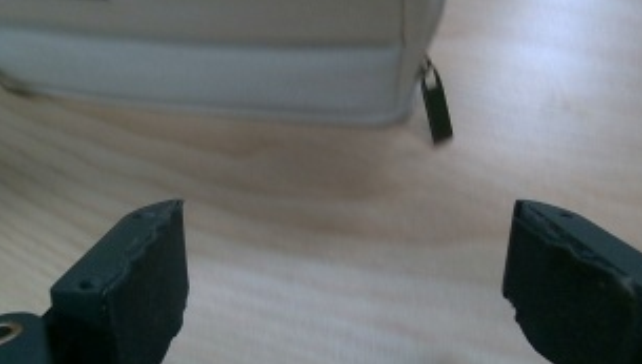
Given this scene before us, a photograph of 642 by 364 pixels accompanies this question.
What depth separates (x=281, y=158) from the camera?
18.3cm

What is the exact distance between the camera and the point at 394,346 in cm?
13.5

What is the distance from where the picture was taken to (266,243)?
159mm

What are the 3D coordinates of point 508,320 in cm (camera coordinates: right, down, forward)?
(5.7, 4.2, 13.8)

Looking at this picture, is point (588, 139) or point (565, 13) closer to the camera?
point (588, 139)

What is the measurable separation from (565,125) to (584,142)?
0.41 inches

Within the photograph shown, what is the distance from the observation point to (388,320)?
14.0 centimetres

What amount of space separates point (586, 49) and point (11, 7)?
9.10 inches

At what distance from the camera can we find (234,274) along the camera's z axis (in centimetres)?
15.2

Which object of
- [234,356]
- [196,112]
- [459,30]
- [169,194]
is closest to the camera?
[234,356]

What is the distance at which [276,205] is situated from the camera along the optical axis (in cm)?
16.9

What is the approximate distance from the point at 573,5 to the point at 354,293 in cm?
19.7

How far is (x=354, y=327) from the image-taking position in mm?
139

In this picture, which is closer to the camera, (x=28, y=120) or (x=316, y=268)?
(x=316, y=268)

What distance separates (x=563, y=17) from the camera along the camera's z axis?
0.767ft

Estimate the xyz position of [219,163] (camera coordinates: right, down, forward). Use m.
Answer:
(-0.041, -0.007, 0.183)

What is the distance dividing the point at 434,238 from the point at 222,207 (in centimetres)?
7.7
